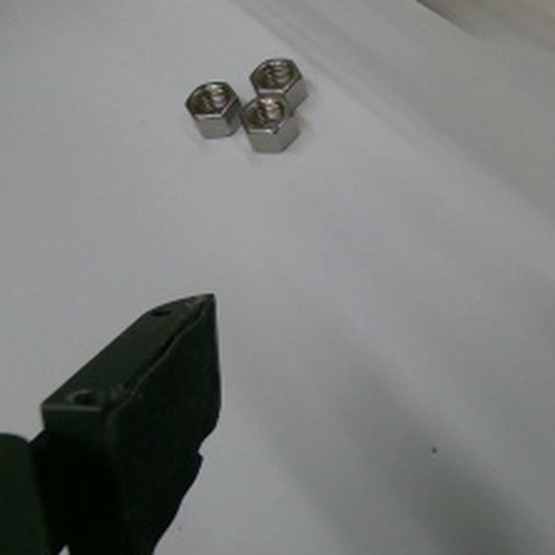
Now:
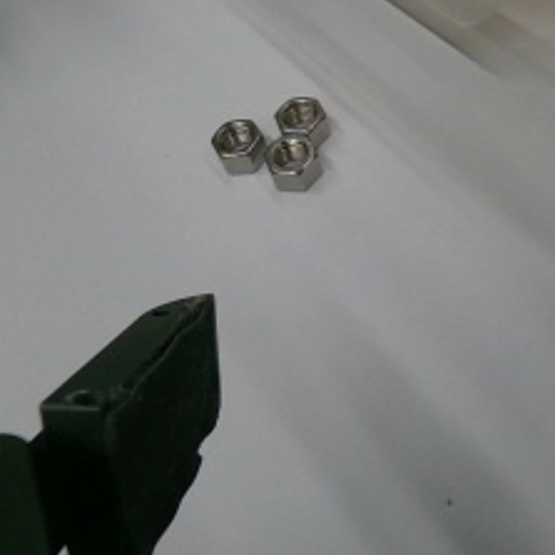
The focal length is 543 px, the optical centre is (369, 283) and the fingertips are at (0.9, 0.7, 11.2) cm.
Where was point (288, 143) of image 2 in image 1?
[264, 103]
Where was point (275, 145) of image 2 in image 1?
[250, 106]
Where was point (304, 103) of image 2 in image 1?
[279, 65]
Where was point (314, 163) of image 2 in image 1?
[290, 122]
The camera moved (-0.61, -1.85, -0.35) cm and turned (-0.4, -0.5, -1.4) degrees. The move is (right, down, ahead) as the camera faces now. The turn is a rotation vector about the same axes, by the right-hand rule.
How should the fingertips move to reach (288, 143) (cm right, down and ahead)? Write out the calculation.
In image 1: (264, 103)
Lens distortion: small
Without the rotation = (264, 103) rotated by (0.4, 0.5, 1.4) degrees = (273, 97)
Parallax in y = 97 - 143 = -46 px
Pixels from centre = 97 - 283 = -186 px
Depth = (focal length * move down - pixels from centre * move ahead) / parallax = (543 * (-1.85) - (-186) * (-0.35)) / (-46) = (-1004.55 - 65.1) / (-46) = -1069.65 / (-46) = 23.3 cm
Right of the camera = (x - centre x) * depth / focal length = (288 - 369) * 23.3 / 543 = -3.5 cm
Down from the camera = (y - centre y) * depth / focal length = (143 - 283) * 23.3 / 543 = -6.0 cm
Offset = (right, down, depth) - fingertips = (-3.5, -6.0, 23.3) - (0.9, 0.7, 11.2) = (-4.4, -6.7, 12.1) cm
Is that point where the fingertips would close? no
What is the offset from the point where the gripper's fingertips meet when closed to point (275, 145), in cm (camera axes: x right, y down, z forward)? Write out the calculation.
In image 1: (250, 106)
Lens distortion: small
Without the rotation = (250, 106) rotated by (0.4, 0.5, 1.4) degrees = (259, 99)
Parallax in y = 99 - 145 = -46 px
Pixels from centre = 99 - 283 = -184 px
Depth = (focal length * move down - pixels from centre * move ahead) / parallax = (543 * (-1.85) - (-184) * (-0.35)) / (-46) = (-1004.55 - 64.4) / (-46) = -1068.95 / (-46) = 23.2 cm
Right of the camera = (x - centre x) * depth / focal length = (275 - 369) * 23.2 / 543 = -4.0 cm
Down from the camera = (y - centre y) * depth / focal length = (145 - 283) * 23.2 / 543 = -5.9 cm
Offset = (right, down, depth) - fingertips = (-4.0, -5.9, 23.2) - (0.9, 0.7, 11.2) = (-4.9, -6.6, 12.0) cm
Is that point where the fingertips would close? no
